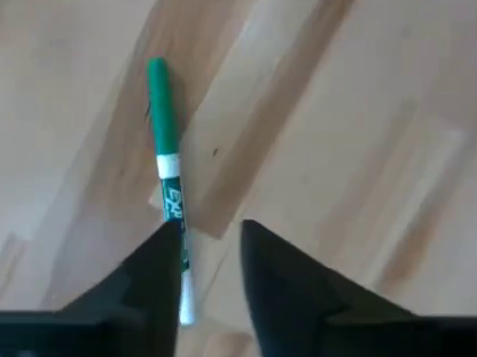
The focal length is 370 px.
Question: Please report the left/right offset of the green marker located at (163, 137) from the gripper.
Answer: 2.1 cm to the left

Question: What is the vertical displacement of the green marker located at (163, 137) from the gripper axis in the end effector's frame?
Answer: 1.0 cm up

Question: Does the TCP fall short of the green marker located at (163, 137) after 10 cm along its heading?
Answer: no

